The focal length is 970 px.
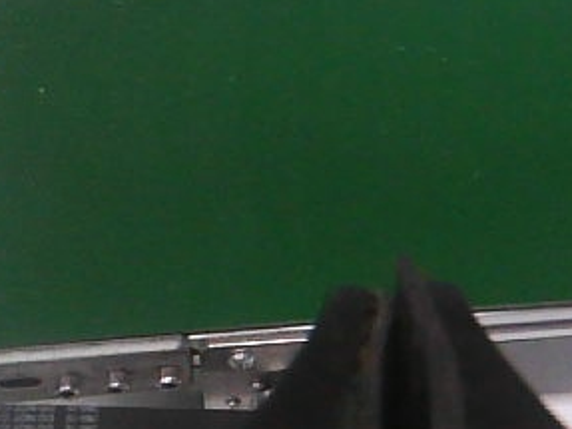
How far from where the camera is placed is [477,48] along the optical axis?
35.4 centimetres

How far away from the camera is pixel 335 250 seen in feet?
1.019

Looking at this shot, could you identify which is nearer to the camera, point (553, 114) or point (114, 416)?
point (114, 416)

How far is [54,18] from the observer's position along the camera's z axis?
0.363 meters

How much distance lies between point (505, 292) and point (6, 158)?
0.167 metres

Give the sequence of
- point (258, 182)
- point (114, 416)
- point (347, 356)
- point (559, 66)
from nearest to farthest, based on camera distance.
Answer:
1. point (347, 356)
2. point (114, 416)
3. point (258, 182)
4. point (559, 66)

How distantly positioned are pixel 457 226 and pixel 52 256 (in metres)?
0.126

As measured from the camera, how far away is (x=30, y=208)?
32.1cm

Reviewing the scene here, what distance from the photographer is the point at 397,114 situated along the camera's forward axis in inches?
13.34

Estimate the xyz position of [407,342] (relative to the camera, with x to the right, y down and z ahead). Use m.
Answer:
(0.014, 0.015, 0.113)

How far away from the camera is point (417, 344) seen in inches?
4.15

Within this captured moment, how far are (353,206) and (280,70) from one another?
0.063 m

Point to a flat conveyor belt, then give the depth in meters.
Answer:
(469,130), 0.335 meters

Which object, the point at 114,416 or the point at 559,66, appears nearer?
the point at 114,416

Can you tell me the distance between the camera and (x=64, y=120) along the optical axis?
340mm

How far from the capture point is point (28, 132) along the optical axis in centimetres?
33.7

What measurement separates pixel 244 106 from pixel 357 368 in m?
0.252

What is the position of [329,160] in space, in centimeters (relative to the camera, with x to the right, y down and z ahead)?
(1.5, -1.8, 32.9)
